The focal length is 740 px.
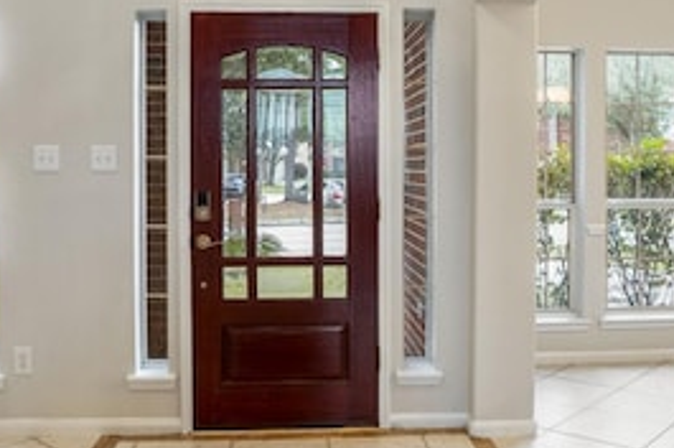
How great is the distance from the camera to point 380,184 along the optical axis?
3.56 m

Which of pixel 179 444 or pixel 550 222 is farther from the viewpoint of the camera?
pixel 550 222

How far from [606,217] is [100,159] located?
3.30 metres

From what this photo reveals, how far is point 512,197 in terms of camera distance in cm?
352

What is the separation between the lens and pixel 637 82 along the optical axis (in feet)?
16.4

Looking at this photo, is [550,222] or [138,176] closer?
[138,176]

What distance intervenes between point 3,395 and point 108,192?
1.09 m

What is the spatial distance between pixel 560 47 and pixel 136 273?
3.10m

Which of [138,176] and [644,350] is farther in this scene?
[644,350]

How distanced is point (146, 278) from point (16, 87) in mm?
1105

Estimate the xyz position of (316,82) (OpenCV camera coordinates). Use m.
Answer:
(-0.10, -0.69, 3.53)

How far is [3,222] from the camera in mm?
3550

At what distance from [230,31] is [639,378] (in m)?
3.18

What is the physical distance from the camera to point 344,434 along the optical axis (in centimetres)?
362

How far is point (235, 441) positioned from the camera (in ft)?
11.6

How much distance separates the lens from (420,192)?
3.79 metres

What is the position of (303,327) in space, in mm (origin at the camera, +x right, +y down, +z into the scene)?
(-158, 483, 3633)

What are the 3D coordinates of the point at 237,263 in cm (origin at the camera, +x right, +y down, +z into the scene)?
(-48, 18, 360)

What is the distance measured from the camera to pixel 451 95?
353 cm

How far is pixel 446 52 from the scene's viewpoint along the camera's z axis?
351 cm

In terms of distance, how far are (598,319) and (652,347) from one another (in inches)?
15.9
